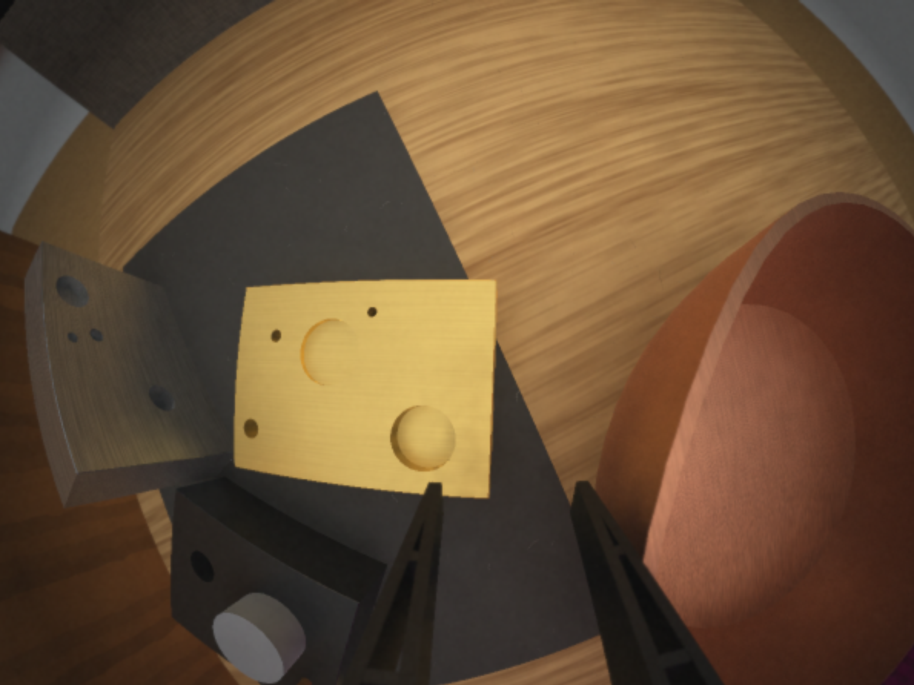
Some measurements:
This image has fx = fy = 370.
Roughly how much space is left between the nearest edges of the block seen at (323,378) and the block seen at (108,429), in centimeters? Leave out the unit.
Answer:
1.4
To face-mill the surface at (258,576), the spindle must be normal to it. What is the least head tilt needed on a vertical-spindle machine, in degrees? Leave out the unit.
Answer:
0
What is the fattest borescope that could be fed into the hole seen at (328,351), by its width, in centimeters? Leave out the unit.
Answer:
3.2
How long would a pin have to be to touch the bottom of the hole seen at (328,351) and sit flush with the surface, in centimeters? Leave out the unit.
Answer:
0.4
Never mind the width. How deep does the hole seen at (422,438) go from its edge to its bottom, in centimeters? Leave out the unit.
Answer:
1.1
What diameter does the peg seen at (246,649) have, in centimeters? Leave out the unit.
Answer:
4.1
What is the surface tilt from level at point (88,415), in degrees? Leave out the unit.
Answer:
90
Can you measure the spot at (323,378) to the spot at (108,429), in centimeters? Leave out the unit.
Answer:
11.2
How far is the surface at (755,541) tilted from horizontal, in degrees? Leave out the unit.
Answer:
0
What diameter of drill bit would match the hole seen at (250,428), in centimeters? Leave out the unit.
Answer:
1.0
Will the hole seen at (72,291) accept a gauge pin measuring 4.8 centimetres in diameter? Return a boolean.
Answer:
false
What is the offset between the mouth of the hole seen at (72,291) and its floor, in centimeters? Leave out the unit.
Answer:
0.8
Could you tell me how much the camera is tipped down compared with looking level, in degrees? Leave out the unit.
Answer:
79
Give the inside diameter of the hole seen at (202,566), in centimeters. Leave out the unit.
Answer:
1.9
